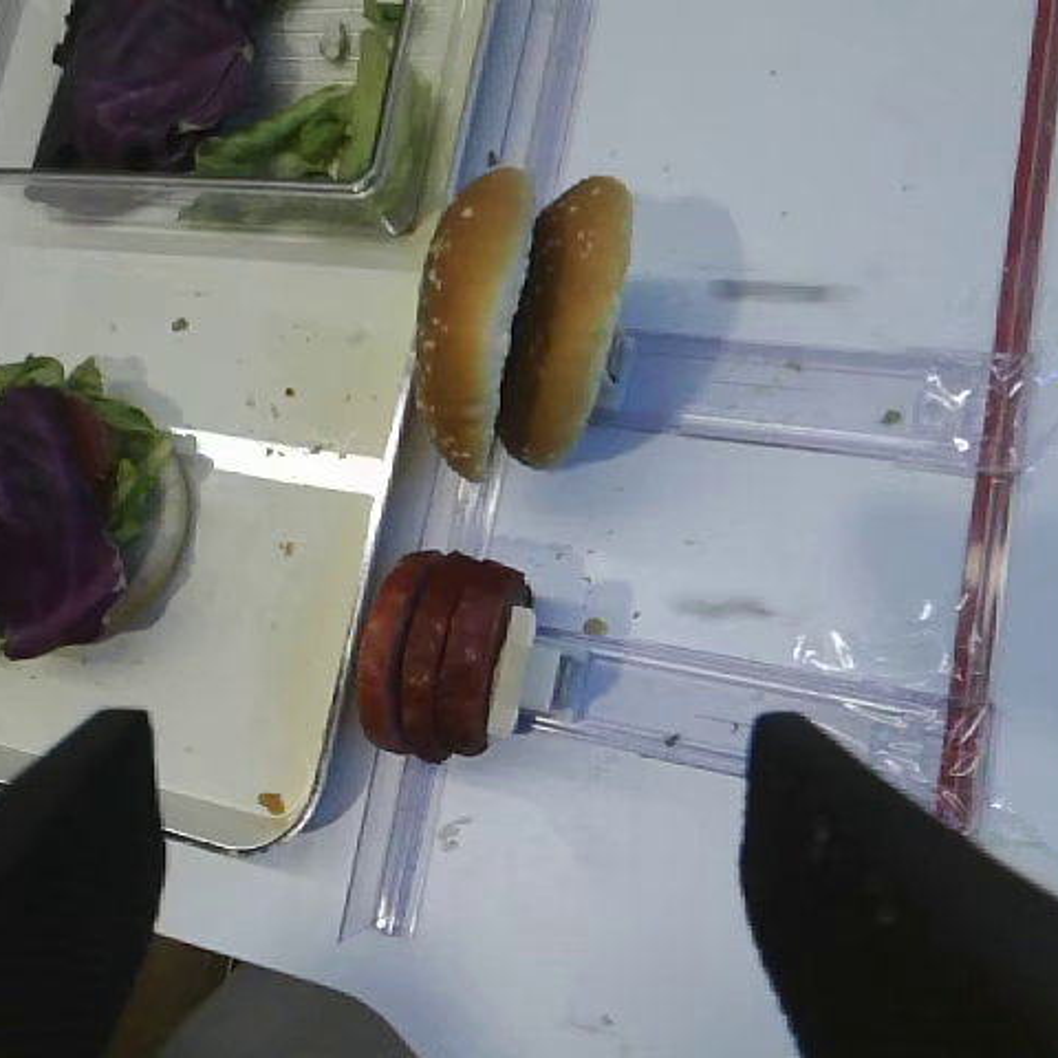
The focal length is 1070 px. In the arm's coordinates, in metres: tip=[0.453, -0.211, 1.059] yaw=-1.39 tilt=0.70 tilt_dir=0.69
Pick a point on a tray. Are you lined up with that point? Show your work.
Tray: pixel (239, 336)
Where the gripper would land, going straight down: (745, 759)
Gap right in the picture: about -0.188 m
Gap up in the picture: about 0.163 m
Picture right, in the arm's axes = (cos(yaw), sin(yaw)) = (cos(-1.39), sin(-1.39)) = (0.180, -0.984)
Picture up, in the arm's axes = (-sin(yaw), cos(yaw)) = (0.984, 0.180)
Move = gap right * picture right + gap up * picture up = -0.188 * (0.180, -0.984) + 0.163 * (0.984, 0.180) = (0.127, 0.214) m
New position = tip + move = (0.453, -0.211) + (0.127, 0.214) = (0.580, 0.003) m
Length of the move = sqrt(0.127^2 + 0.214^2) = 0.249 m
Lined up (within 0.02 m)? 0.249 >= 0.02, so no
